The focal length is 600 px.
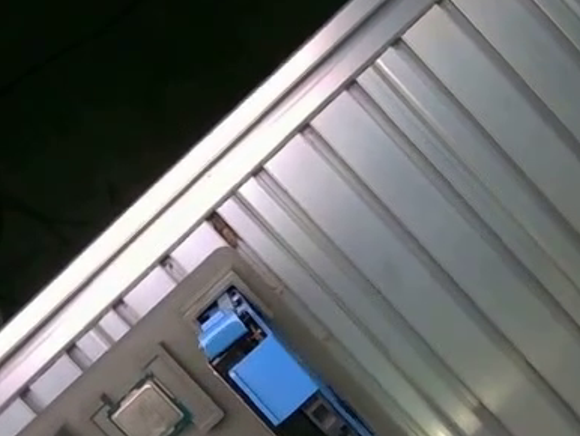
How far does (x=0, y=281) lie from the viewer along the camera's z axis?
1140 mm

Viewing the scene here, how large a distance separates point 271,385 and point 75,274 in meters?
0.193

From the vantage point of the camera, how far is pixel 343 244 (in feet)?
1.236

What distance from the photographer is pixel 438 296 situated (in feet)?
1.255

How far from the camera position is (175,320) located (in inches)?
13.94

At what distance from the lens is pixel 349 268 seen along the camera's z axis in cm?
37.8

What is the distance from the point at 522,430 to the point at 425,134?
199mm

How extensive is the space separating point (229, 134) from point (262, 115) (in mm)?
24

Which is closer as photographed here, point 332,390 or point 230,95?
point 332,390

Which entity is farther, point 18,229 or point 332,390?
point 18,229

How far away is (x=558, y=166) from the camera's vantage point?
39.5 centimetres

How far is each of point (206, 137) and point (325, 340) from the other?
147 mm

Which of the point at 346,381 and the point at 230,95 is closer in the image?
the point at 346,381

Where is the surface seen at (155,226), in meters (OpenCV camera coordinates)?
(-0.083, 0.005, 0.363)

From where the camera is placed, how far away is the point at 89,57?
117.2cm

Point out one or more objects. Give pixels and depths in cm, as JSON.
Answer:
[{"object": "disk", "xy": [275, 384], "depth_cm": 21.0}, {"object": "pale grey tray", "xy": [182, 369], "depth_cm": 34.4}, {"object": "processor", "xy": [143, 417], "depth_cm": 33.8}, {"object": "table", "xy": [538, 172], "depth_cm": 39.4}]

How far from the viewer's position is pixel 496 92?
39.2cm

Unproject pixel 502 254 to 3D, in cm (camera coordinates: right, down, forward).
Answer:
(13.4, 2.4, 38.9)
